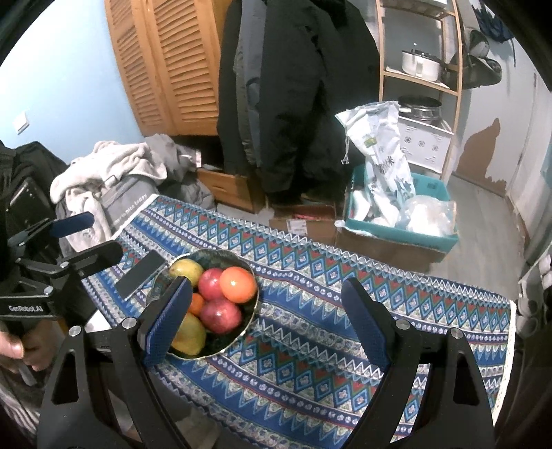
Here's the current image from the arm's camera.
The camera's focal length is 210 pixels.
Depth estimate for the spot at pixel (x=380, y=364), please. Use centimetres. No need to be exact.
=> It's roughly 6 centimeters from the lens.
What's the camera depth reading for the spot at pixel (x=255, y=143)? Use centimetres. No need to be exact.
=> It's about 64 centimeters away.
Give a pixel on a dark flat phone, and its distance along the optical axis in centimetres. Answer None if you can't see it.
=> (x=140, y=278), 46 centimeters
